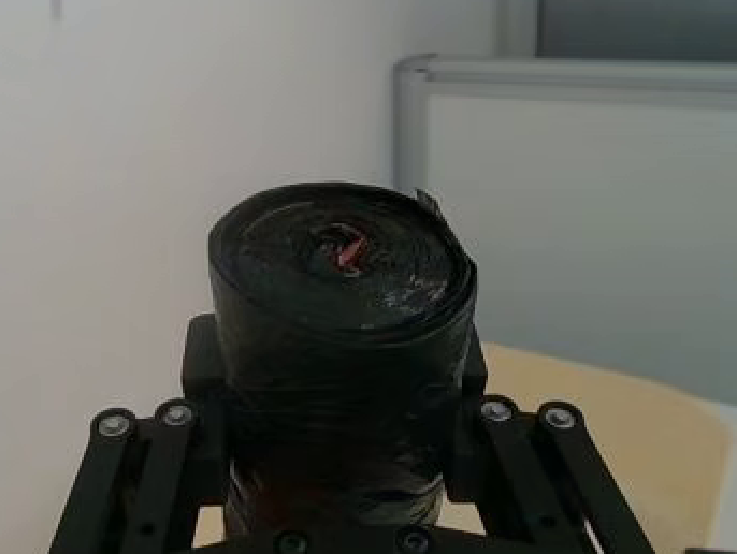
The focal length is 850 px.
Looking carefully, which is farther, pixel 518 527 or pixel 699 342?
pixel 699 342

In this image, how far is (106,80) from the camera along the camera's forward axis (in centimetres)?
42.8

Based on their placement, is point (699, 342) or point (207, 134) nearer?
point (207, 134)

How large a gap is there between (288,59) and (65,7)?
19.7 cm

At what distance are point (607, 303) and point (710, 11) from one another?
0.31m

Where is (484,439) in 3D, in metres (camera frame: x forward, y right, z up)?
(0.155, 0.021, -0.029)

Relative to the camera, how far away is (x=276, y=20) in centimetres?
54.5

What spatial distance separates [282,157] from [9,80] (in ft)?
0.78

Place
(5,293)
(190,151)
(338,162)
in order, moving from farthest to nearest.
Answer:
(338,162), (190,151), (5,293)

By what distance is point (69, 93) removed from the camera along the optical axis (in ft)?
1.34

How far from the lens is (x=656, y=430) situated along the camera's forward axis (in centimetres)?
57.5

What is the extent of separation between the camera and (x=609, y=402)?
0.59 meters

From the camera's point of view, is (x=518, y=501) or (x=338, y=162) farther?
(x=338, y=162)

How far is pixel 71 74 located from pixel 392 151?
0.37m

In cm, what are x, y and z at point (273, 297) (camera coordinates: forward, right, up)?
(14.3, -1.6, -0.3)

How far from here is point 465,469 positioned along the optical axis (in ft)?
0.51

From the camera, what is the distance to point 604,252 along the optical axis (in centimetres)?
70.1

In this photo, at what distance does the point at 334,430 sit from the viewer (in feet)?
0.48

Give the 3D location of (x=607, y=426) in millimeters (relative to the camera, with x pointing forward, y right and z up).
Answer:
(576, 158, -99)

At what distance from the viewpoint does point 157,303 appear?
509mm

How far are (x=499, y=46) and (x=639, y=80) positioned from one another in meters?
0.28

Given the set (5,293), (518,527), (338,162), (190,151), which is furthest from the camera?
(338,162)

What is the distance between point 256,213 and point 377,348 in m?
0.04
